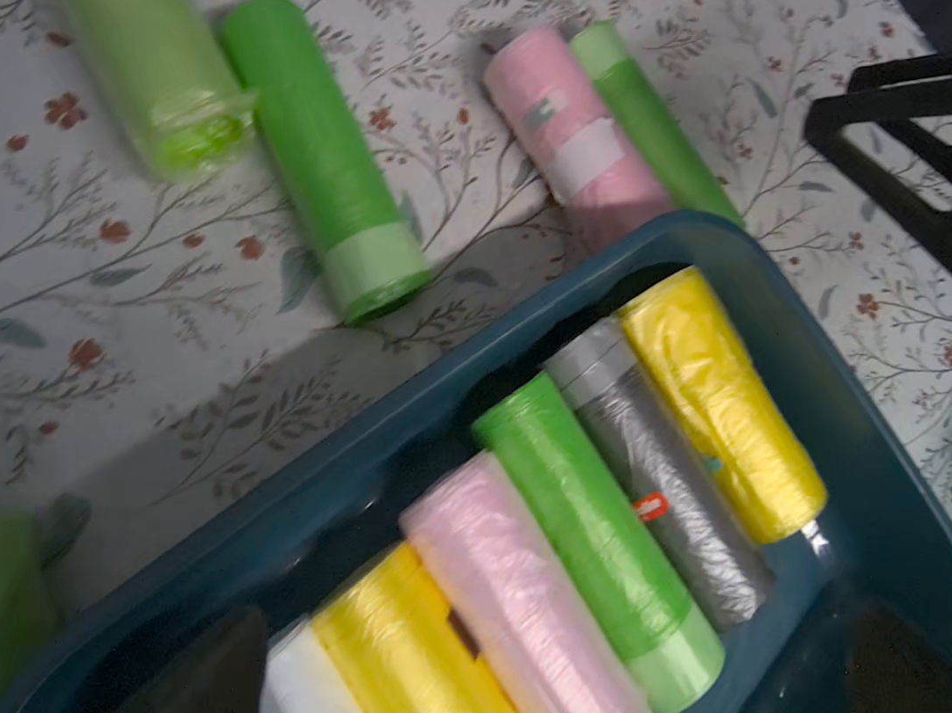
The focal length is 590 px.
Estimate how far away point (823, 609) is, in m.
0.33
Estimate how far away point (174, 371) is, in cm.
25.9
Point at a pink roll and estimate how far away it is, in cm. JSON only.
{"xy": [469, 527], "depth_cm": 23.4}
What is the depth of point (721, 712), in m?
0.30
